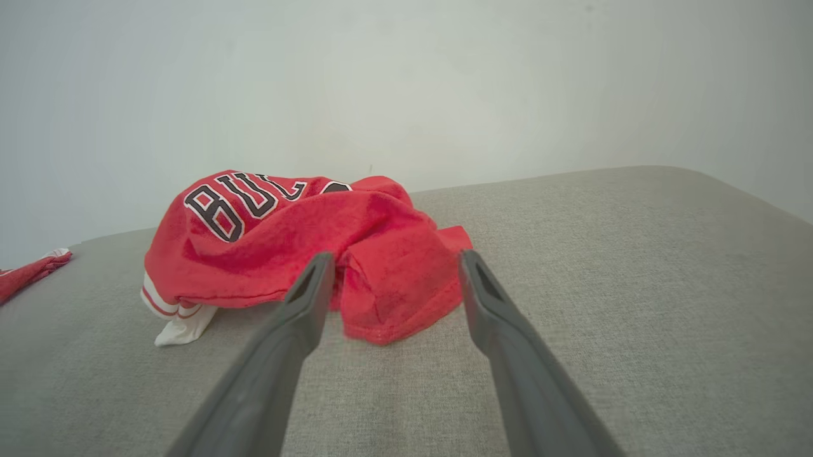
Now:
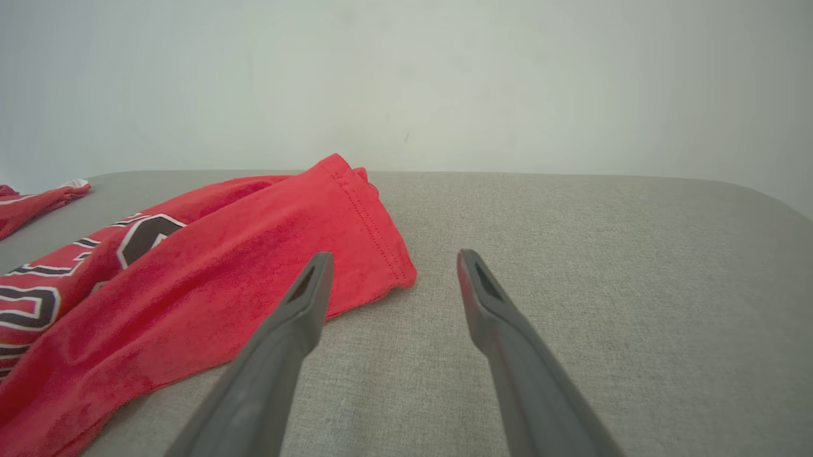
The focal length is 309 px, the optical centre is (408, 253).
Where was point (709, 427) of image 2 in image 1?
[634, 364]
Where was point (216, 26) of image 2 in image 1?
[179, 92]
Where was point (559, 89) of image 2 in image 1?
[496, 107]
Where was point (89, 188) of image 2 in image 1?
[70, 255]
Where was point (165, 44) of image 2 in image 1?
[133, 114]
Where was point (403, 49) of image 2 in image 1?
[352, 92]
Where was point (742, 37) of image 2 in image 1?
[644, 39]
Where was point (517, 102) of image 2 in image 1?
[462, 123]
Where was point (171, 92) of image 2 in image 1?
[143, 157]
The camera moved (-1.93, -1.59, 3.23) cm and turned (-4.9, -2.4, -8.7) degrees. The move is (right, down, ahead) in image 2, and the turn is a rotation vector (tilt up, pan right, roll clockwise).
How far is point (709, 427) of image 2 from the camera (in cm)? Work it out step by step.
In image 1: (634, 364)
Lens distortion: too large to triangulate
Estimated depth ~ 14.2 cm
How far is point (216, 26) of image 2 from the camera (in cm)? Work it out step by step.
In image 1: (179, 92)
Lens distortion: too large to triangulate
Estimated depth ~ 49.5 cm
